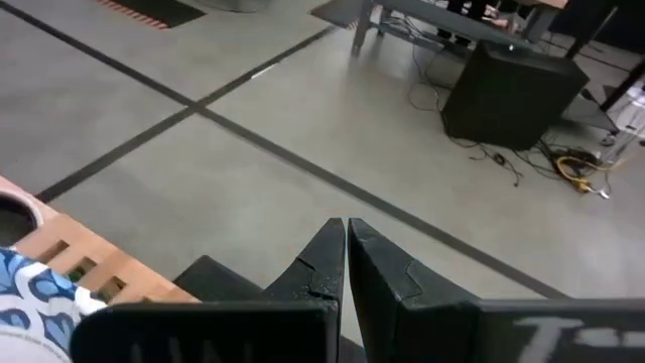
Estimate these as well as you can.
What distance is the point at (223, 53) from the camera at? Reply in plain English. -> Around 2.45 metres.
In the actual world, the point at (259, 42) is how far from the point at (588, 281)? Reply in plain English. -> About 2.64 metres, straight-line.
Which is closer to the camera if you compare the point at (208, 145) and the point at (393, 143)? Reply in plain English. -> That's the point at (208, 145).
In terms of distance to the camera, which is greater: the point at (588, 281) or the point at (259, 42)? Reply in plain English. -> The point at (259, 42) is the farther one.
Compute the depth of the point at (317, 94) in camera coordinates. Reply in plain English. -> The point at (317, 94) sits about 2.29 metres away.
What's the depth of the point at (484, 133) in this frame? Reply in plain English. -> The camera is 2.17 metres from the point at (484, 133).
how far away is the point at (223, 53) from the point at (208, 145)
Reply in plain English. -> 1.03 metres
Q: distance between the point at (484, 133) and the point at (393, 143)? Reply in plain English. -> They're about 0.64 metres apart.
